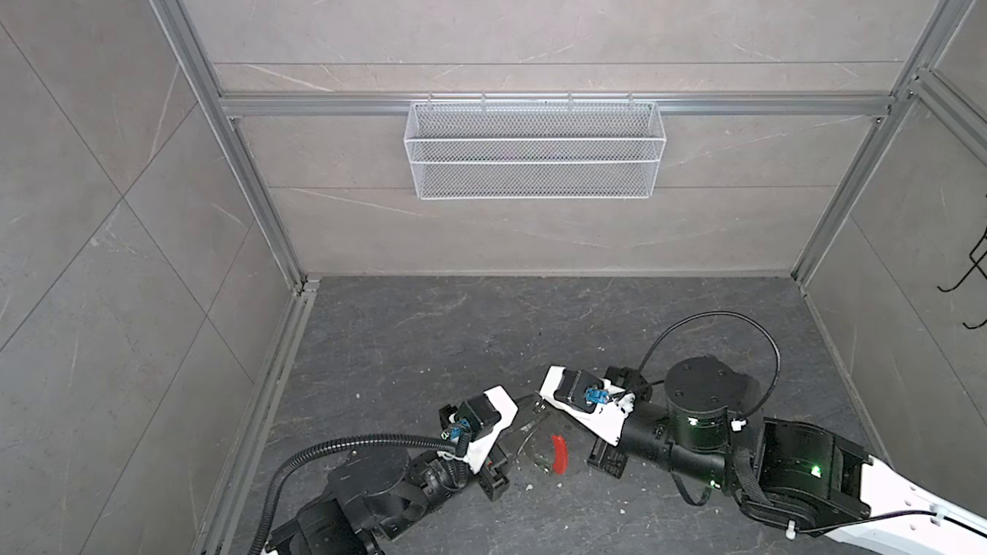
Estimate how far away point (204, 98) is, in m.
0.901
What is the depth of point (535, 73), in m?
0.905
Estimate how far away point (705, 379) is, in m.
0.421
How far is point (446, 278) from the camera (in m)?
1.227
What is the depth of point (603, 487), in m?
0.913
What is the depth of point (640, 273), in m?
1.249
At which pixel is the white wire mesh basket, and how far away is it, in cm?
(480, 162), 94.8 cm
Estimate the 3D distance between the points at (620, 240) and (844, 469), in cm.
82.1
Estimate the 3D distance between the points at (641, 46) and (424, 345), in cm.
68.6
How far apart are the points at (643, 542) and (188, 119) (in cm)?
101.8
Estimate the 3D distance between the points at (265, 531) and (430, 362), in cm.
64.1
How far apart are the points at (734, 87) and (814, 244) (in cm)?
45.2
